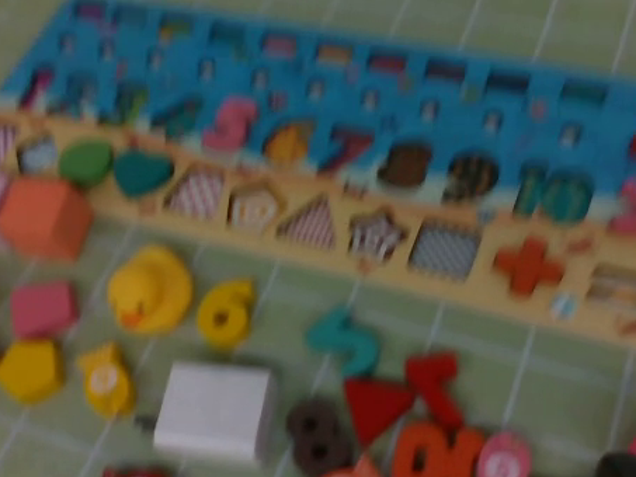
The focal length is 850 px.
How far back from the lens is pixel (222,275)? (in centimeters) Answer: 50.0 cm, roughly.
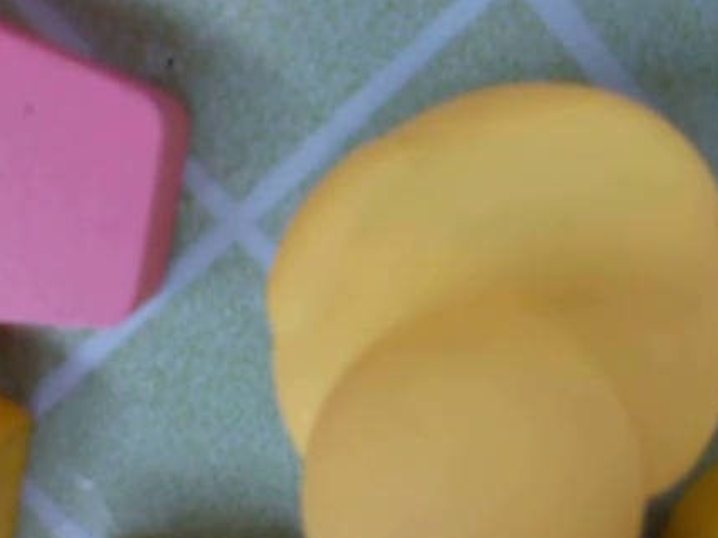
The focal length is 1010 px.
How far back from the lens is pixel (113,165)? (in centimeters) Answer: 10.1 cm, roughly.
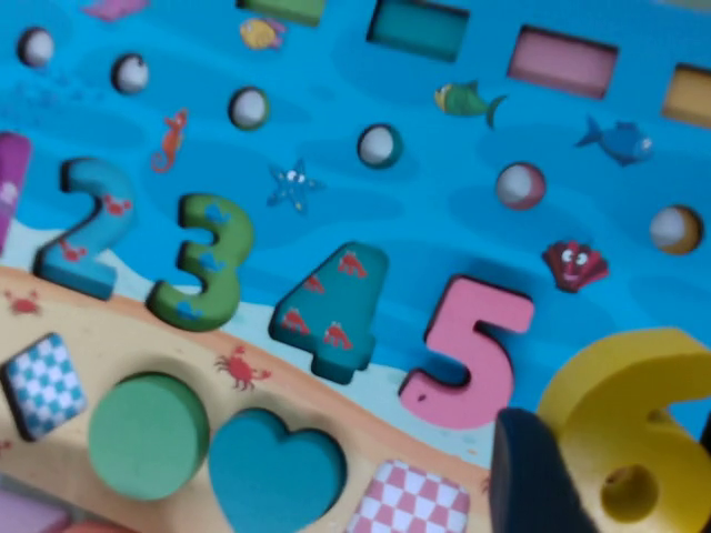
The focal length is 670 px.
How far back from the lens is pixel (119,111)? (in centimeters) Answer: 19.4 cm, roughly.
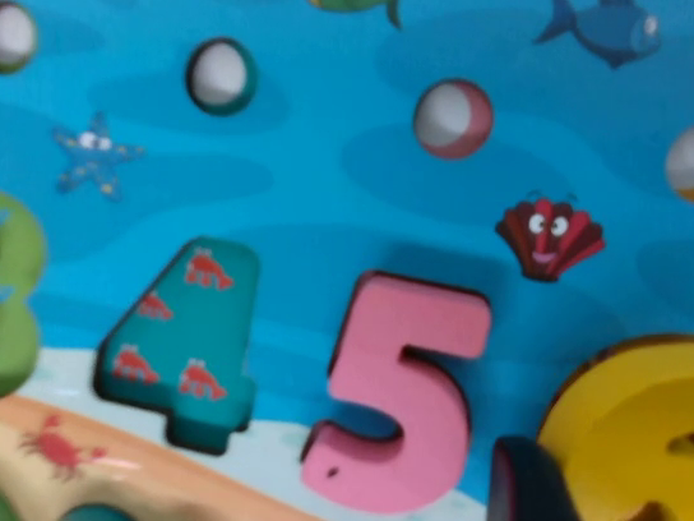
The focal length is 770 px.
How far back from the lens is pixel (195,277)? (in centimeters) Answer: 13.4 cm, roughly.
